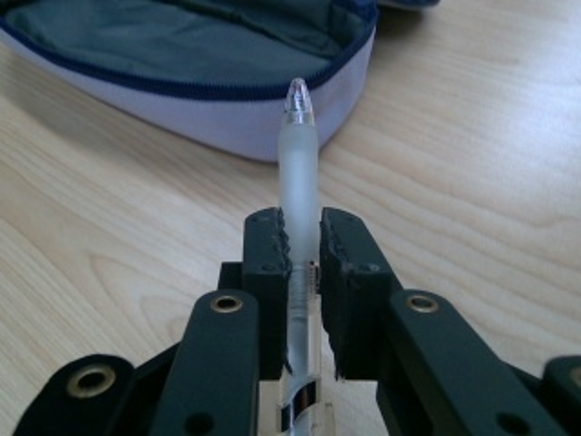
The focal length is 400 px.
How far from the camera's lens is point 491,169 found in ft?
0.608

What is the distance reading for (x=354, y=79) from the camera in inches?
7.06

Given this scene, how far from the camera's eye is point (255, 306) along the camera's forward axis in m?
0.071

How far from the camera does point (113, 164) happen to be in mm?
186

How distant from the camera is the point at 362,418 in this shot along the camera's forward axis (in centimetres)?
12.6

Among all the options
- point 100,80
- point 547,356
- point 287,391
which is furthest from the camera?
point 100,80

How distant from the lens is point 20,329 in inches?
5.58

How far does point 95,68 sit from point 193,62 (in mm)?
63

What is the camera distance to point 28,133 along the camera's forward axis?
198mm

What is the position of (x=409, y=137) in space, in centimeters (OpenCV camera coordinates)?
(5.8, -4.0, 19.7)

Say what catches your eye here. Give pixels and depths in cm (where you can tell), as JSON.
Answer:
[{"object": "frosted clear pen", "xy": [298, 171]}, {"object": "open pencil case", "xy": [184, 55], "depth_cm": 21.8}]

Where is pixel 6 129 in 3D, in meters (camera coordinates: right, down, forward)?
(-0.151, -0.047, 0.199)

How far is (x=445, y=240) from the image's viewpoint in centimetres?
16.5

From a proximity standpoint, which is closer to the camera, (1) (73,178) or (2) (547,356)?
(2) (547,356)

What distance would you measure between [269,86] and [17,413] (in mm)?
142

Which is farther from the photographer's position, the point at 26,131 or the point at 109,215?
the point at 26,131

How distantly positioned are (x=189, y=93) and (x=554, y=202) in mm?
160

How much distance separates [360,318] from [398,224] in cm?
9.9
